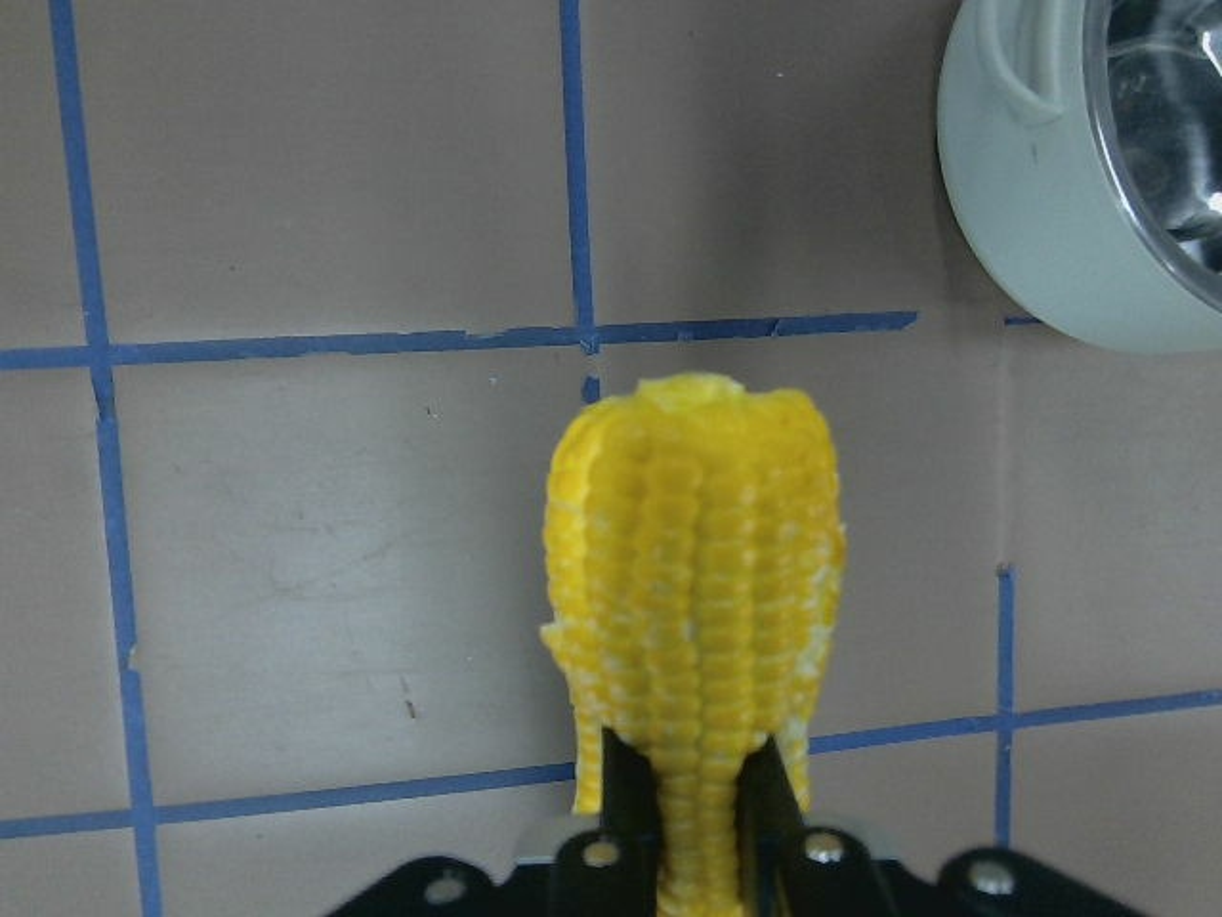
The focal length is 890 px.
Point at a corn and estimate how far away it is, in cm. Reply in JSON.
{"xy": [694, 535], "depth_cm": 13.7}
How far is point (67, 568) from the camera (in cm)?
44.0
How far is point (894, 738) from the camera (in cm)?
51.7
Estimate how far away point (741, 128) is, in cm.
46.5
